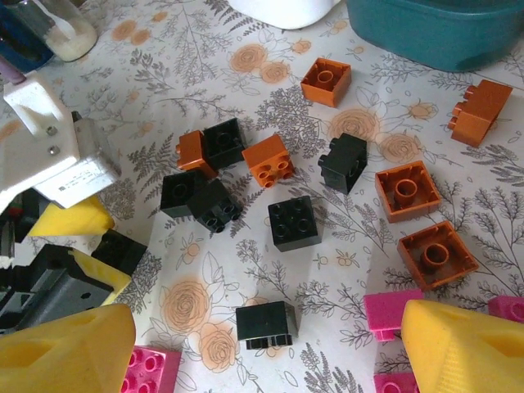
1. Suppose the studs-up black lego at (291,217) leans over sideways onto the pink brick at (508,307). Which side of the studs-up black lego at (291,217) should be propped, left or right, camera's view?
Right
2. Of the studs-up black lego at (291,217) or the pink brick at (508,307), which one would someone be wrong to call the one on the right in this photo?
The studs-up black lego
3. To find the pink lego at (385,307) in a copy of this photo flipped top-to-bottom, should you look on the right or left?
Right
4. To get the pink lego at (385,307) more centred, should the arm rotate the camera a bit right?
Yes
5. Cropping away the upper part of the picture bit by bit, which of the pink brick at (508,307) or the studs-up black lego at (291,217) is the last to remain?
The pink brick
